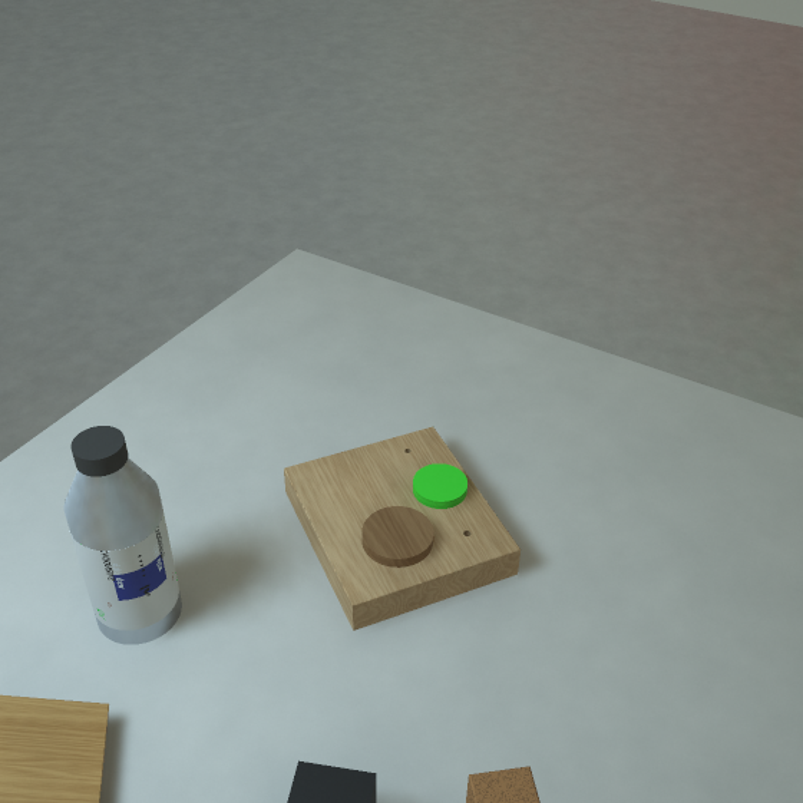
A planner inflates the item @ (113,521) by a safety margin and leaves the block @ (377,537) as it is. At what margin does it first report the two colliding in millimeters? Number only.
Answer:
98
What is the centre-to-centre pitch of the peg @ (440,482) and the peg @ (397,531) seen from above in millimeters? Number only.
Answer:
59
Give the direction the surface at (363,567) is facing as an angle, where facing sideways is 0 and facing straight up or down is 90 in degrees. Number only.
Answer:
90
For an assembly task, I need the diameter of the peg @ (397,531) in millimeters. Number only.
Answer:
50
